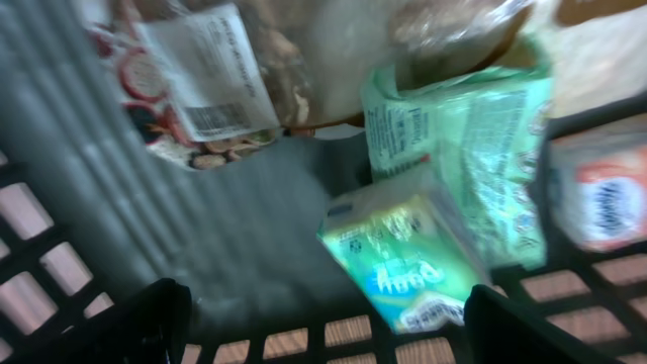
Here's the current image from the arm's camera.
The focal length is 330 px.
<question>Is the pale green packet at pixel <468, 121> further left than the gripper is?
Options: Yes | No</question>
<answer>No</answer>
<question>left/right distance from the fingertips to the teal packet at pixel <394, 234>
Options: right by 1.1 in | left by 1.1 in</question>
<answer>right by 1.1 in</answer>
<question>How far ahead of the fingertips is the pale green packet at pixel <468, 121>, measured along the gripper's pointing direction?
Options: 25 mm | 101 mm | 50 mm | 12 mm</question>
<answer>50 mm</answer>
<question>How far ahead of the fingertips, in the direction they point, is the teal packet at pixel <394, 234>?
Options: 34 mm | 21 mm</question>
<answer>34 mm</answer>
